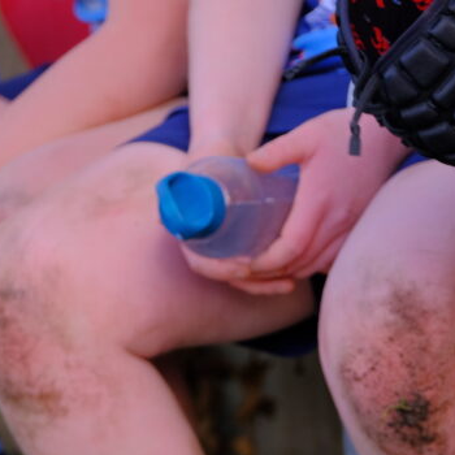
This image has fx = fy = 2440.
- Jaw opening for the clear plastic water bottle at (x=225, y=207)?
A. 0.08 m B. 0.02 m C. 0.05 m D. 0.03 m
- A
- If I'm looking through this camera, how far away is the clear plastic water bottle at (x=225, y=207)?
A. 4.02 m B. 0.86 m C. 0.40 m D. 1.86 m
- D
